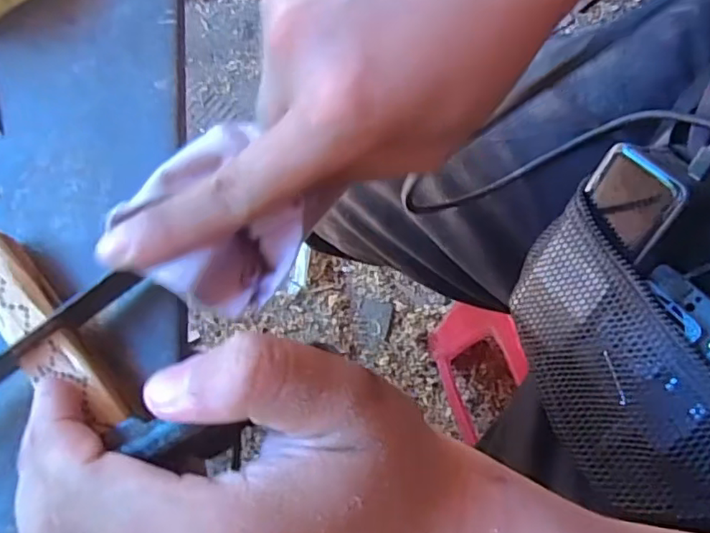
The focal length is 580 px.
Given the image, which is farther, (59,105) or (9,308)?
(59,105)

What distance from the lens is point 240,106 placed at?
109.3 cm

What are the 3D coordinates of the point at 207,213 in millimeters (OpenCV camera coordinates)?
(-45, -16, 178)

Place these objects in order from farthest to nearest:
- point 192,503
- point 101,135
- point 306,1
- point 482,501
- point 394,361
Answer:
point 394,361 → point 101,135 → point 482,501 → point 306,1 → point 192,503

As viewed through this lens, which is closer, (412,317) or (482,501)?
(482,501)

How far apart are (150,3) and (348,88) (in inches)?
5.03

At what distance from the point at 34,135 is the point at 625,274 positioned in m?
0.290

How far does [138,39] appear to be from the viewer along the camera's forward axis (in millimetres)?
232

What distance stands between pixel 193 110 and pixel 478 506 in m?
1.031

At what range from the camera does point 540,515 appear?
0.624ft

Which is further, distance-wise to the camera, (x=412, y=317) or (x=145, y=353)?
(x=412, y=317)

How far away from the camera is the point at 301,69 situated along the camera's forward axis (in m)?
0.164

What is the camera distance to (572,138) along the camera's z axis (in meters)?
0.387

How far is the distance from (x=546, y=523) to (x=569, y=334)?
16.9 centimetres

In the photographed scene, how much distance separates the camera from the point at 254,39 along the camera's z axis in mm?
1117

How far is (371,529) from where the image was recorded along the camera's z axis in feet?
0.509

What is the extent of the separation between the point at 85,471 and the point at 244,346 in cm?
5.3

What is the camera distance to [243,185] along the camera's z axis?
0.574 ft

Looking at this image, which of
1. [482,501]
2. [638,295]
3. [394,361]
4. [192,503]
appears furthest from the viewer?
[394,361]

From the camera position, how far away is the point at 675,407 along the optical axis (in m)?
0.297

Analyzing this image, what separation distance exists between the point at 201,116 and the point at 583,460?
938 mm

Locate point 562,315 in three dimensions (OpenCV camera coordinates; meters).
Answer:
(0.125, 0.029, 0.343)

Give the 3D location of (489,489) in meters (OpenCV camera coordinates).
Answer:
(0.044, 0.072, 0.188)
